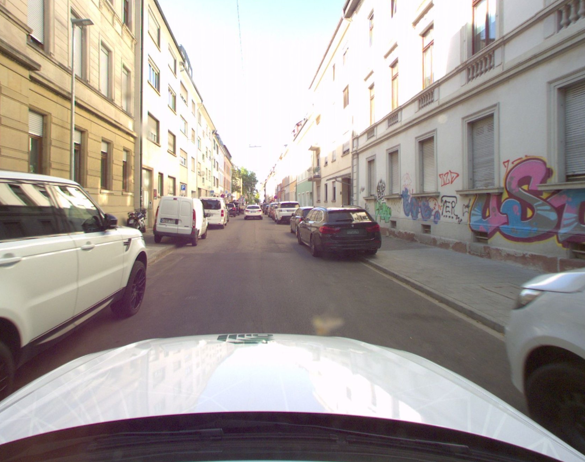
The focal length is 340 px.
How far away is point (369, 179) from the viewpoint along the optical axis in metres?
18.4

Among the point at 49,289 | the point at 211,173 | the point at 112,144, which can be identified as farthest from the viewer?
the point at 211,173

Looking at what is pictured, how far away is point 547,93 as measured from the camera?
747 centimetres

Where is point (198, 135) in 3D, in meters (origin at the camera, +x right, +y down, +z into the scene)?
(-10.12, -9.99, 34.73)

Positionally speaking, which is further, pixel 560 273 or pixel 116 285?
pixel 116 285

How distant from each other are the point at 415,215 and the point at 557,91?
6340mm

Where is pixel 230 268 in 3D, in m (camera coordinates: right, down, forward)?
(-1.51, 0.87, 8.11)

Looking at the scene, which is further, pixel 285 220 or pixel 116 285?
pixel 285 220

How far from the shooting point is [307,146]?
1497 inches

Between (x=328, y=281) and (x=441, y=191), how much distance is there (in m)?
6.28

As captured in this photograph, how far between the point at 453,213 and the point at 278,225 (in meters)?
14.6

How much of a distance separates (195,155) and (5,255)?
34.1 metres

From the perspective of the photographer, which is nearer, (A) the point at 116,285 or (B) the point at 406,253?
(A) the point at 116,285

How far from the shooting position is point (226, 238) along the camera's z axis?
1510 cm

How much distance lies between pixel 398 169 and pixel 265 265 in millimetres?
8643

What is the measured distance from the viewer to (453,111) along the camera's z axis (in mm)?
10612

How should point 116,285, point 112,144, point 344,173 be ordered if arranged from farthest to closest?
1. point 344,173
2. point 112,144
3. point 116,285

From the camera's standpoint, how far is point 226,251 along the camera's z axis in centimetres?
1089

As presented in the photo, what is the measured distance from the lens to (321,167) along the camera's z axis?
3047cm

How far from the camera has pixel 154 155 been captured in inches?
731

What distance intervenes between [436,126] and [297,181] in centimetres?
3617

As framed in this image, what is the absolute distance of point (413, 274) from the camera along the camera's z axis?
7.63 m

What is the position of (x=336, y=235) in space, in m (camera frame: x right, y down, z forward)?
(1.12, 0.09, 9.62)
